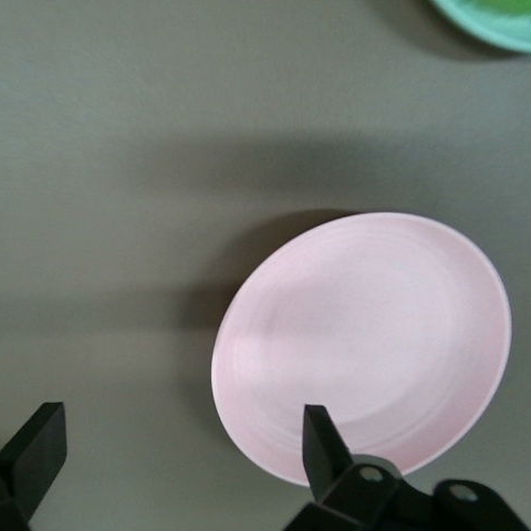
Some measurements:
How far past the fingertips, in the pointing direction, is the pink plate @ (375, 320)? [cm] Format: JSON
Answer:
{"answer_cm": 12.2}
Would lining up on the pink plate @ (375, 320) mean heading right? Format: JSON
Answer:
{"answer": true}
